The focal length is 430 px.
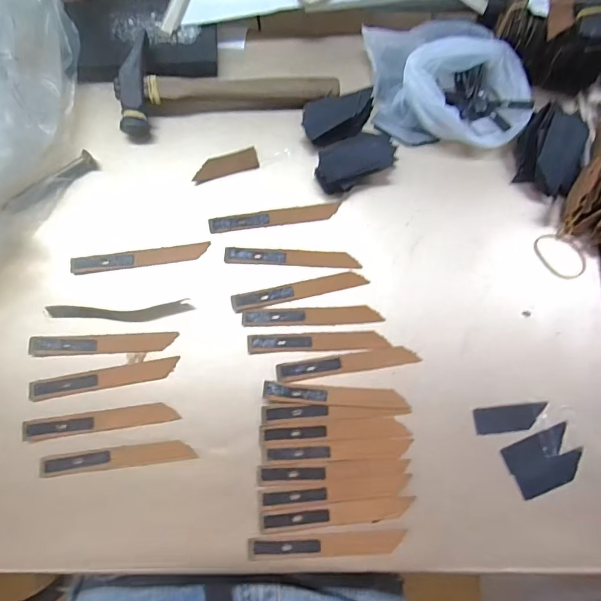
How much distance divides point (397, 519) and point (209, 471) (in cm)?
16.0

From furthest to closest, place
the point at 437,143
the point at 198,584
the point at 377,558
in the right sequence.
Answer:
the point at 437,143
the point at 198,584
the point at 377,558

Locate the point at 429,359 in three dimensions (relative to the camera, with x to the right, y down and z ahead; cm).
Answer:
(11.6, 5.3, 38.8)

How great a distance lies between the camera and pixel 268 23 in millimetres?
461

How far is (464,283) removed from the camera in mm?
406

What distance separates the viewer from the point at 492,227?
42.1cm

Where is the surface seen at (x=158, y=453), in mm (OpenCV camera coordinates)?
(-120, 129, 366)

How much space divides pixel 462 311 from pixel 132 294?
0.993ft

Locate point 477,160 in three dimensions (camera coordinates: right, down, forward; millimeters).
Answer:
(181, -144, 444)

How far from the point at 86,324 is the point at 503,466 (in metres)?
0.384

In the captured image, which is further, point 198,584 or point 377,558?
point 198,584

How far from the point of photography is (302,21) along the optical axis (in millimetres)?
462

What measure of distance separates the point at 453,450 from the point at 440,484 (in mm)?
30

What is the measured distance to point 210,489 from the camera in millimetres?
360

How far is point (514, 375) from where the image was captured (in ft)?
1.273

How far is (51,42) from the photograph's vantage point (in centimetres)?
40.9

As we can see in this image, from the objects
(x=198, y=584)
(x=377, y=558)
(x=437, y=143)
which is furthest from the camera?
(x=437, y=143)

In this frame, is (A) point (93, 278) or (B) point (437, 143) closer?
(A) point (93, 278)

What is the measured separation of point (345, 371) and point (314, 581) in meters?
0.208

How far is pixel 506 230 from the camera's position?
42.1 centimetres

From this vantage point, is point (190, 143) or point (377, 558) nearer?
point (377, 558)

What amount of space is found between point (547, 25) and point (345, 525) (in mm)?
483

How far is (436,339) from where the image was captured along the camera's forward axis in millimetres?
392
